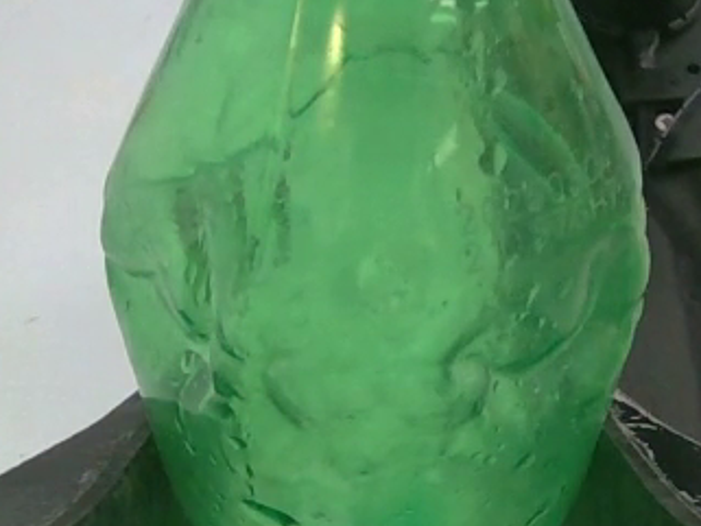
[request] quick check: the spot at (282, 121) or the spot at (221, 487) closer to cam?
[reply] spot at (282, 121)
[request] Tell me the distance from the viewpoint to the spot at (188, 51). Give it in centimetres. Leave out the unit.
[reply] 8.5
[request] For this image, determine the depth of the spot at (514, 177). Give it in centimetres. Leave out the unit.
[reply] 8.0
